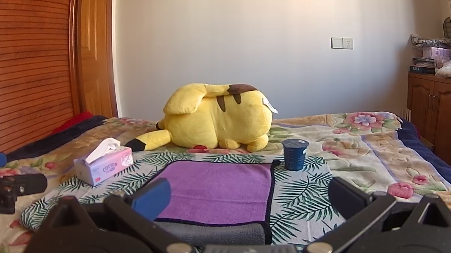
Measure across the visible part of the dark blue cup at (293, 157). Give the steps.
Physical size ≈ 7.9 cm
Opposite edges: (293, 170), (295, 139)
Size in pixels = sqrt((295 - 293)^2 + (170 - 139)^2) = 31 px
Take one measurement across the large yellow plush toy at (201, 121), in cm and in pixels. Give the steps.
Physical size ≈ 21.2 cm
Opposite edges: (201, 83), (201, 145)
Size in pixels = 145 - 83 = 62 px
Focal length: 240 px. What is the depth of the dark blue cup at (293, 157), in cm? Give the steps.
Distance from the camera = focal length * physical size / size in pixels = 240 * 7.9 / 31 = 61.2 cm
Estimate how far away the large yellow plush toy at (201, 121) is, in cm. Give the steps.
Distance from the camera = focal length * physical size / size in pixels = 240 * 21.2 / 62 = 82.1 cm
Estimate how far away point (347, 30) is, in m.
1.574
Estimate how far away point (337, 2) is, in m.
1.530
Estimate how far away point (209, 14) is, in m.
1.667
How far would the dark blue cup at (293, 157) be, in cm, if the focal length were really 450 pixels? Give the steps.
Distance from the camera = focal length * physical size / size in pixels = 450 * 7.9 / 31 = 114.7 cm
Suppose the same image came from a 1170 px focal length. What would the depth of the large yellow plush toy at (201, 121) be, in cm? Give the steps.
Distance from the camera = focal length * physical size / size in pixels = 1170 * 21.2 / 62 = 400.1 cm
